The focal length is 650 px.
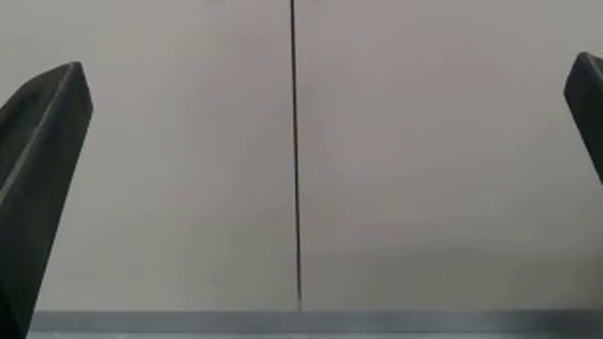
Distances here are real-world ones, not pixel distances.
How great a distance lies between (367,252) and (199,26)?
12.95 inches

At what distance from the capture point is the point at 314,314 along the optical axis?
860mm

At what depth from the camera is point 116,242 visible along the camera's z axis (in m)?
0.705

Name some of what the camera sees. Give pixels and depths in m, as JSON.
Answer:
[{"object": "white cabinet doors", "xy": [484, 40], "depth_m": 0.548}]

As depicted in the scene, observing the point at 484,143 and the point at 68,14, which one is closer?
the point at 68,14

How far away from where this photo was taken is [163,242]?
27.84 inches

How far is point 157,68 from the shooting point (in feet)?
1.826

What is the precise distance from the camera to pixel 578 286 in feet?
2.531

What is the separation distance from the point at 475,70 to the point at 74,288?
50.8 centimetres

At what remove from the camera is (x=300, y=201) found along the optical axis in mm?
671

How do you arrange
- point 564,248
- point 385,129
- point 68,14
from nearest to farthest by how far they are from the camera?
point 68,14 < point 385,129 < point 564,248

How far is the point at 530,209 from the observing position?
686 mm

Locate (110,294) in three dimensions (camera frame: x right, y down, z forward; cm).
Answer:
(-22.5, 14.5, 76.1)

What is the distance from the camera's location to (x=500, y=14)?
53.2 centimetres

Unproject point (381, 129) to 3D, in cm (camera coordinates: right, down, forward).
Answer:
(7.4, -3.8, 61.1)

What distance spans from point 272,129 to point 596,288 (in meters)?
0.443

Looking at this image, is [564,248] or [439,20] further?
[564,248]

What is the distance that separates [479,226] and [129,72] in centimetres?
39.7
